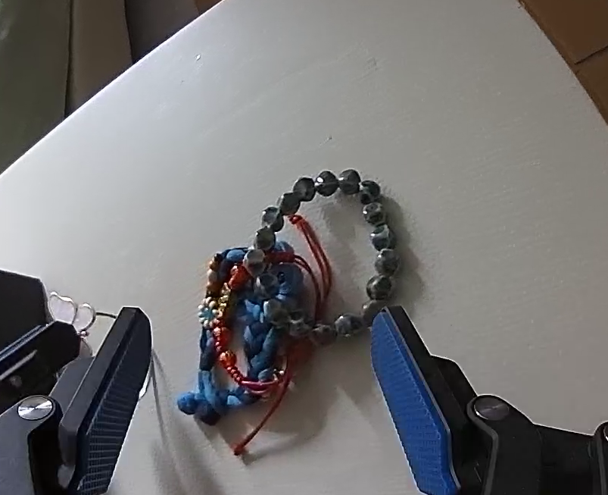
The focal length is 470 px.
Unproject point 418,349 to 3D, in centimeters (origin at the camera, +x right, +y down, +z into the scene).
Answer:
(2.6, 2.3, 10.3)

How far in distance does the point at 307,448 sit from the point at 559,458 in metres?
0.116

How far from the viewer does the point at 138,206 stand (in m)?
0.242

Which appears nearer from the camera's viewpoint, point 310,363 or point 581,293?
point 581,293

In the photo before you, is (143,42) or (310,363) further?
(143,42)

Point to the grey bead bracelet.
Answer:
[381,246]

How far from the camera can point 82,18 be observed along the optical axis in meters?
0.704

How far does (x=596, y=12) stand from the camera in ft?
1.777

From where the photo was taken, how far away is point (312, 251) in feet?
0.623

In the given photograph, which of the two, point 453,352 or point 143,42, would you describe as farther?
point 143,42

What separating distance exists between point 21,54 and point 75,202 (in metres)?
0.425

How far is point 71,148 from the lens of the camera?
285 millimetres

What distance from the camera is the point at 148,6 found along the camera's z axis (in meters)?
1.015

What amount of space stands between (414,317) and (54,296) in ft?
0.708

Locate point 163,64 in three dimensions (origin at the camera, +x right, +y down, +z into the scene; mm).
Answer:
(-85, -111, 259)

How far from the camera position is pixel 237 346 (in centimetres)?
19.4

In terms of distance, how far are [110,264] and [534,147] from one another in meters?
0.215

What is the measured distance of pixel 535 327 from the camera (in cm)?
14.4
